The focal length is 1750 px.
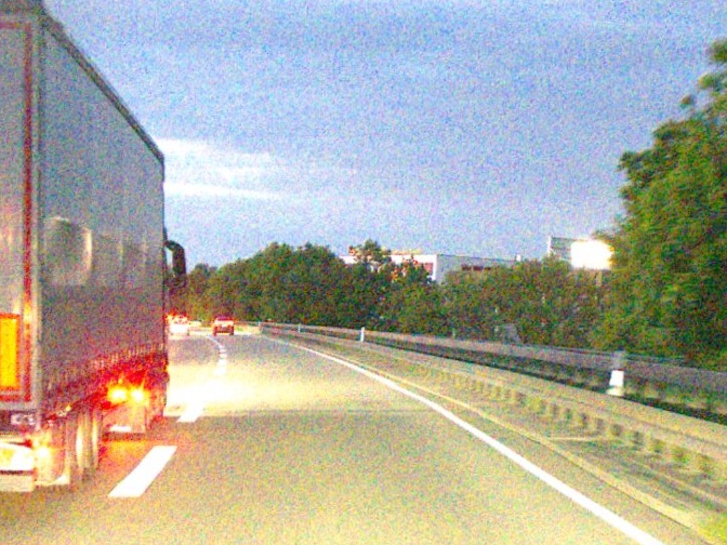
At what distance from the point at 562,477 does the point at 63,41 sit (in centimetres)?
717

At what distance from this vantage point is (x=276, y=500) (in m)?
15.8

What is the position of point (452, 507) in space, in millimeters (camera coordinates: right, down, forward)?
(778, 1960, 15193)

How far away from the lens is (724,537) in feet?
43.2

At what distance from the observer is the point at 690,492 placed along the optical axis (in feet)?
51.9

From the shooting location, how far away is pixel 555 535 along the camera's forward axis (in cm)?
1318

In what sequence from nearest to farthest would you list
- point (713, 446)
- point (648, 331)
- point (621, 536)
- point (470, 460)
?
point (621, 536) → point (713, 446) → point (470, 460) → point (648, 331)

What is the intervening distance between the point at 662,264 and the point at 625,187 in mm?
3525

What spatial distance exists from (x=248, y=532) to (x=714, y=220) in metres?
21.8

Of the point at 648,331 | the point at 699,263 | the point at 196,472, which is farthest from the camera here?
the point at 648,331

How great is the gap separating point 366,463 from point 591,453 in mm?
2658

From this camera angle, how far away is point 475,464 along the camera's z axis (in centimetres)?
2003

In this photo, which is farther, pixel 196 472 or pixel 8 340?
pixel 196 472

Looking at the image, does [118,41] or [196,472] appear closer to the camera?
[118,41]

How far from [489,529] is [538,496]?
2.90m

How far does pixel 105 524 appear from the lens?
536 inches

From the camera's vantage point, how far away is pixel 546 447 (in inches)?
899

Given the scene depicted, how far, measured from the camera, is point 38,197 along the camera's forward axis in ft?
42.8

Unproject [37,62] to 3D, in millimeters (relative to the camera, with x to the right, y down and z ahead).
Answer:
(-2464, -1517, 13273)

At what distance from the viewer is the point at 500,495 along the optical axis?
1638cm

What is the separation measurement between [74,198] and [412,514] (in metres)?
3.93

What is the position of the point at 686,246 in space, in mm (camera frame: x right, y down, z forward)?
(6578, -505, 35649)
